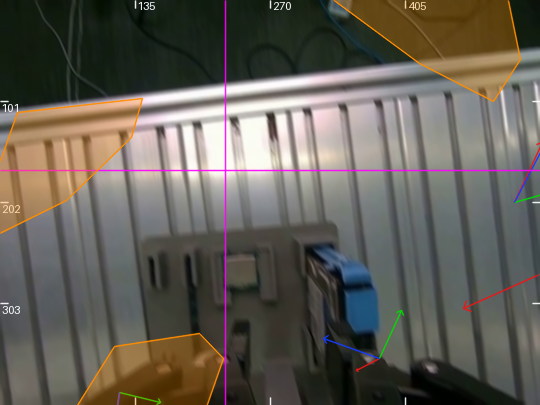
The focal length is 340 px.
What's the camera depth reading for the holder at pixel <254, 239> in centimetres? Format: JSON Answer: {"value_cm": 35.4}
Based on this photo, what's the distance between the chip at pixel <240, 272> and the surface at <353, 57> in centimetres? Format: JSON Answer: {"value_cm": 110.8}
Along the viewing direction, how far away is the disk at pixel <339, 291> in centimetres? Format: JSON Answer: {"value_cm": 20.9}
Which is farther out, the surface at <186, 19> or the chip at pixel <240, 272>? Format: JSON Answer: {"value": "surface at <186, 19>"}
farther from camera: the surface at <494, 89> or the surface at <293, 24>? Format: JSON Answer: {"value": "surface at <293, 24>"}
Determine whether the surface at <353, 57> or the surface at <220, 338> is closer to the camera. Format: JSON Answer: {"value": "surface at <220, 338>"}
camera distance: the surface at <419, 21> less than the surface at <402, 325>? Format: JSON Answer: {"value": false}
